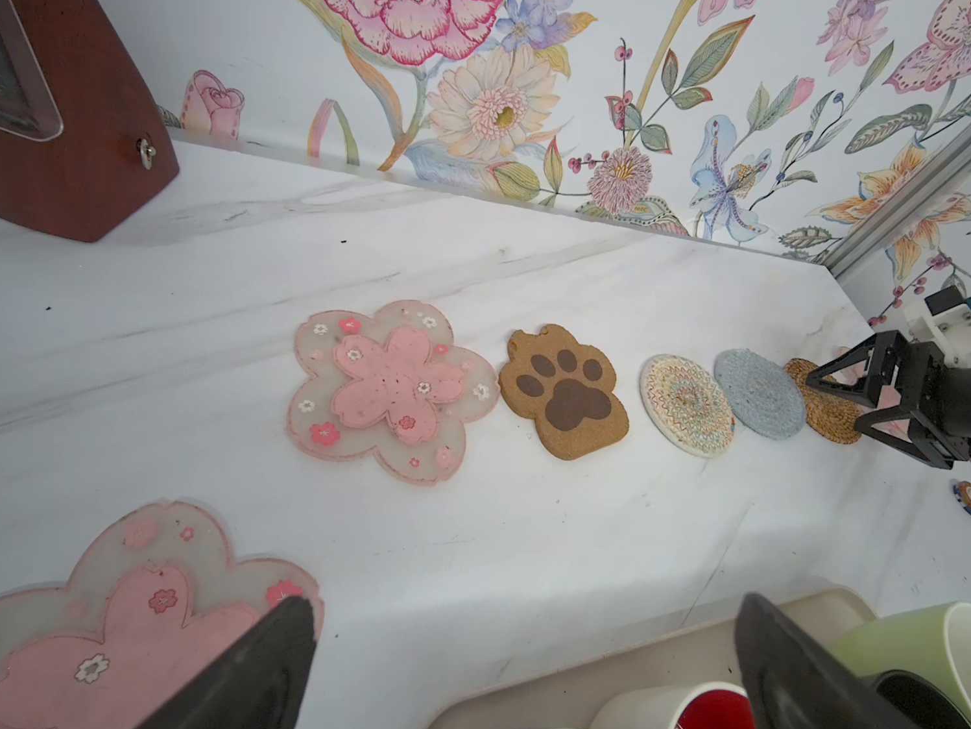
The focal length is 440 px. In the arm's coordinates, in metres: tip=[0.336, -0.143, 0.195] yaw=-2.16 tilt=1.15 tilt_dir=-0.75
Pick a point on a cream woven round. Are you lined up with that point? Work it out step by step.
Cream woven round: pixel (684, 398)
Going straight down, the gripper lands at: (404, 695)
Gap right in the picture ≈ 0.232 m
Gap up in the picture ≈ 0.226 m
Picture right, in the arm's axes = (cos(yaw), sin(yaw)) = (cos(-2.16), sin(-2.16)) = (-0.556, -0.831)
Picture up, in the arm's axes = (-sin(yaw), cos(yaw)) = (0.831, -0.556)
Move = gap right · picture right + gap up · picture up = 0.232 · (-0.556, -0.831) + 0.226 · (0.831, -0.556) = (0.059, -0.318) m
Target = tip + move = (0.336, -0.143) + (0.059, -0.318) = (0.395, -0.461) m
Length of the move = √(0.059² + (-0.318)²) = 0.323 m
Lined up (within 0.02 m)? 0.323 ≥ 0.02, so no
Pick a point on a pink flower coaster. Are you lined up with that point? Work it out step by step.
Pink flower coaster: pixel (395, 388)
Going straight down, the gripper lands at: (404, 695)
Gap right in the picture ≈ -0.036 m
Gap up in the picture ≈ 0.176 m
Picture right, in the arm's axes = (cos(yaw), sin(yaw)) = (cos(-2.16), sin(-2.16)) = (-0.556, -0.831)
Picture up, in the arm's axes = (-sin(yaw), cos(yaw)) = (0.831, -0.556)
Move = gap right · picture right + gap up · picture up = -0.036 · (-0.556, -0.831) + 0.176 · (0.831, -0.556) = (0.166, -0.068) m
Target = tip + move = (0.336, -0.143) + (0.166, -0.068) = (0.502, -0.211) m
Length of the move = √(0.166² + (-0.068)²) = 0.179 m
Lined up (within 0.02 m)? 0.179 ≥ 0.02, so no
